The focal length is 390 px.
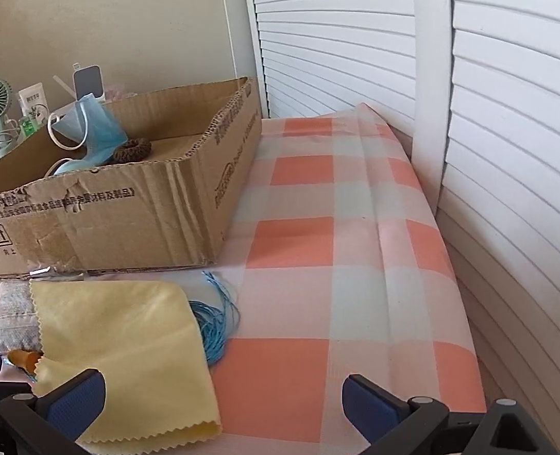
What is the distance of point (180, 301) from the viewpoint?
0.633 feet

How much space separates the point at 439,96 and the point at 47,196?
31.8 centimetres

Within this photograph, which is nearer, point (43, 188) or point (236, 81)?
point (43, 188)

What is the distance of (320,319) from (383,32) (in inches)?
14.99

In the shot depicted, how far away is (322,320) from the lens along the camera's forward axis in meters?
0.194

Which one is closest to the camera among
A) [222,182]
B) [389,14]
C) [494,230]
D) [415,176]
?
[222,182]

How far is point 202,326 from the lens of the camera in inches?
7.65

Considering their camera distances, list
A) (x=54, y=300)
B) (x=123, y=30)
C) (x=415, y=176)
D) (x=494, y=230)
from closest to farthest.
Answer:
(x=54, y=300), (x=494, y=230), (x=415, y=176), (x=123, y=30)

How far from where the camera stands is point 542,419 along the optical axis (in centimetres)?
23.2

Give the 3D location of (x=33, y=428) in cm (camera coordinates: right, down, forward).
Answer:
(-5.4, 4.3, 6.3)

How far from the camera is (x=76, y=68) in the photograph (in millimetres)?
773

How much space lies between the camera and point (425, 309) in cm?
19.4

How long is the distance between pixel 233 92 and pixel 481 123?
0.258 meters

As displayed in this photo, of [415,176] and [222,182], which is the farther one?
[415,176]

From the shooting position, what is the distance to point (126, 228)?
0.218 meters

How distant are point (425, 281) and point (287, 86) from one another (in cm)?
72.1

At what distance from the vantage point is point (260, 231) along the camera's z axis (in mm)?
268

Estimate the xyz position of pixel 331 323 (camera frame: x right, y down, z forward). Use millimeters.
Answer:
(27, 48, 192)

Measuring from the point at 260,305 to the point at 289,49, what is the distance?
68.6 cm

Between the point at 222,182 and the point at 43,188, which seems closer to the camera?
the point at 43,188

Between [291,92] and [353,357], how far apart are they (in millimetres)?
742

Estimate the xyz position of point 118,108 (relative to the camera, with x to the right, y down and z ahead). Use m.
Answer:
(-0.188, -0.149, 0.419)

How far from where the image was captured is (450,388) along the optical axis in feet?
0.500
